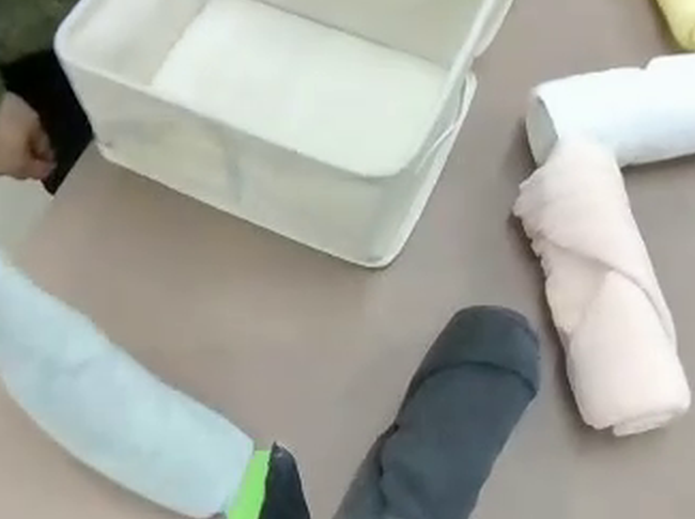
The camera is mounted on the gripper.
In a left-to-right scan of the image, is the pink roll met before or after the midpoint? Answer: after
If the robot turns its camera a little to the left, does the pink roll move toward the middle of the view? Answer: no
